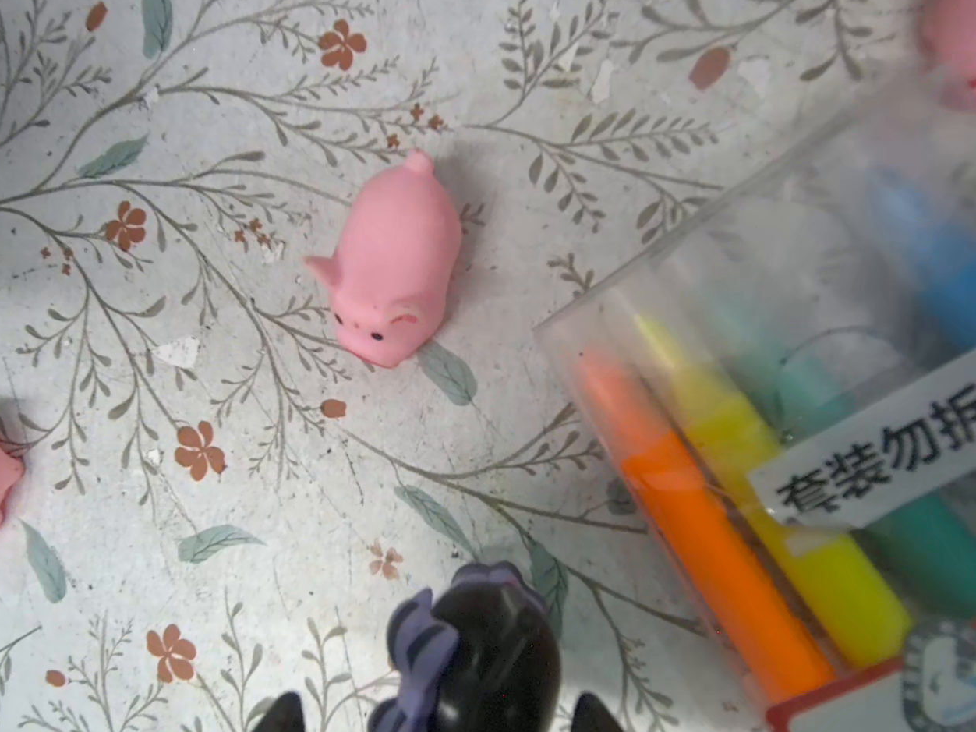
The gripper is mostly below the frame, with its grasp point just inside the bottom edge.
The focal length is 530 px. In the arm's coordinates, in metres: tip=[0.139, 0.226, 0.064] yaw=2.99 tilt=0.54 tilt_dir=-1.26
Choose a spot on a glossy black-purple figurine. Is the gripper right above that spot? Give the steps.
Glossy black-purple figurine: at (473, 646)
Going straight down, the gripper lands at: (432, 721)
Gap right in the picture ≈ 0.007 m
Gap up in the picture ≈ 0.012 m
Picture right, in the arm's axes = (cos(yaw), sin(yaw)) = (cos(2.99), sin(2.99)) = (-0.989, 0.151)
Picture up, in the arm's axes = (-sin(yaw), cos(yaw)) = (-0.151, -0.989)
Move = gap right * picture right + gap up * picture up = 0.007 * (-0.989, 0.151) + 0.012 * (-0.151, -0.989) = (-0.009, -0.011) m
New position = tip + move = (0.139, 0.226) + (-0.009, -0.011) = (0.130, 0.215) m
Length of the move = sqrt((-0.009)^2 + (-0.011)^2) = 0.014 m
Lined up (within 0.02 m)? 0.014 < 0.02, so yes
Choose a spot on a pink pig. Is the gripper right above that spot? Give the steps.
Pink pig: at (384, 276)
Going straight down, the gripper lands at: (432, 721)
Gap right in the picture ≈ -0.019 m
Gap up in the picture ≈ 0.084 m
Picture right, in the arm's axes = (cos(yaw), sin(yaw)) = (cos(2.99), sin(2.99)) = (-0.989, 0.151)
Picture up, in the arm's axes = (-sin(yaw), cos(yaw)) = (-0.151, -0.989)
Move = gap right * picture right + gap up * picture up = -0.019 * (-0.989, 0.151) + 0.084 * (-0.151, -0.989) = (0.006, -0.086) m
New position = tip + move = (0.139, 0.226) + (0.006, -0.086) = (0.145, 0.140) m
Length of the move = sqrt(0.006^2 + (-0.086)^2) = 0.086 m
Lined up (within 0.02 m)? 0.086 >= 0.02, so no
